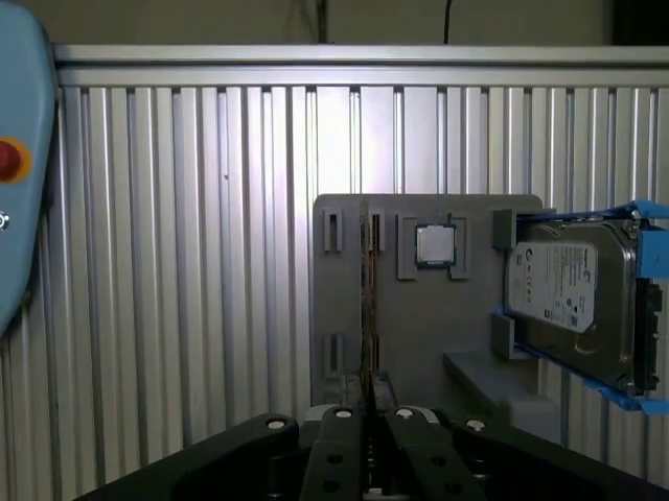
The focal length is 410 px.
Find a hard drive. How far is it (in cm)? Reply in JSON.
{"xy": [579, 303], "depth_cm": 26.8}
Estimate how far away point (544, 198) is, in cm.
37.8
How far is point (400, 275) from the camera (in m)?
0.359
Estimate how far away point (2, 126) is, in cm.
32.7
